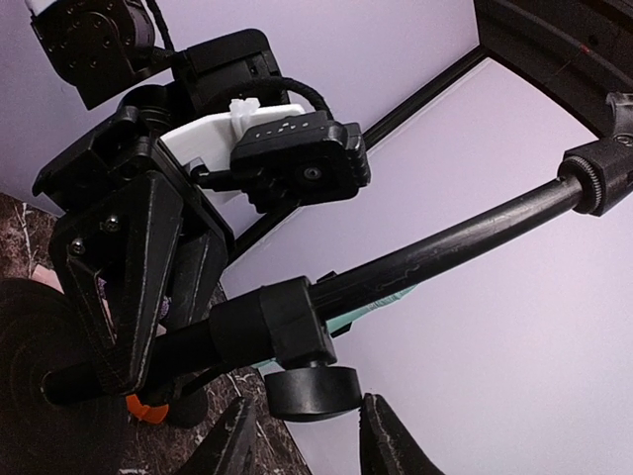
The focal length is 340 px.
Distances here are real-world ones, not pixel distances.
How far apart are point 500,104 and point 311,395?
83.3 centimetres

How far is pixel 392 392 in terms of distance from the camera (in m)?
0.60

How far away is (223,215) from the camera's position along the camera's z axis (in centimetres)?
77.6

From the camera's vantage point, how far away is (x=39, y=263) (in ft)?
1.28

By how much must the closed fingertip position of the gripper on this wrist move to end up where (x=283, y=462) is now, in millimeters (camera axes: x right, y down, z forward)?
(-46, 374, 454)

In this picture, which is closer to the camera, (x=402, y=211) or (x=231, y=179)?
(x=231, y=179)

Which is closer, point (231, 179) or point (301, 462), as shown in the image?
point (231, 179)

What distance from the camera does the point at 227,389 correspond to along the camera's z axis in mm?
582

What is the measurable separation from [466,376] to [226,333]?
0.60 metres

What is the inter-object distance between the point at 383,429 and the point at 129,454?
1.364 ft

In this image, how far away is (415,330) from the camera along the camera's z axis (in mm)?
621

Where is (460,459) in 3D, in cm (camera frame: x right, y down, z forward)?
(28.5, 41.1, 49.3)

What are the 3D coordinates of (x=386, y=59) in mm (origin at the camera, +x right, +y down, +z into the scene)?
(169, -382, 645)

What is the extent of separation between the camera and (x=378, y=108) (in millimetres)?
751

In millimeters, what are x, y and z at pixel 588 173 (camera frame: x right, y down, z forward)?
(97, -22, 87)

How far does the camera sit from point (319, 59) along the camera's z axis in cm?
57.8

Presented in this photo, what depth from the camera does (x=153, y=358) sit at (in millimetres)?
102

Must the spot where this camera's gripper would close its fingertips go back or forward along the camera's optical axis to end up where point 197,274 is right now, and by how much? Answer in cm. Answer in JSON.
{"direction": "forward", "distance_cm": 4.3}

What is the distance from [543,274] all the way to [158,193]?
659 millimetres

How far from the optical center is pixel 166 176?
0.12m

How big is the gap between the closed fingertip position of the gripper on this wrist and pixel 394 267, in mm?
50

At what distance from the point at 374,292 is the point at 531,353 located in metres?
0.60

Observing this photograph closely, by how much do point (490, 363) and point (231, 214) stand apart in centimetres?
64.1

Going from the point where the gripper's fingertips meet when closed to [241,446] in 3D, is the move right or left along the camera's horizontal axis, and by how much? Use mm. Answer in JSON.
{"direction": "left", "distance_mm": 17}

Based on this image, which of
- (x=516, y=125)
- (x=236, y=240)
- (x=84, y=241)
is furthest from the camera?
(x=236, y=240)

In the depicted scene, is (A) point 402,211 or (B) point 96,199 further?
(A) point 402,211

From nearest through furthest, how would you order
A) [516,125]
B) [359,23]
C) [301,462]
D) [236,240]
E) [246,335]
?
[246,335] → [359,23] → [301,462] → [516,125] → [236,240]
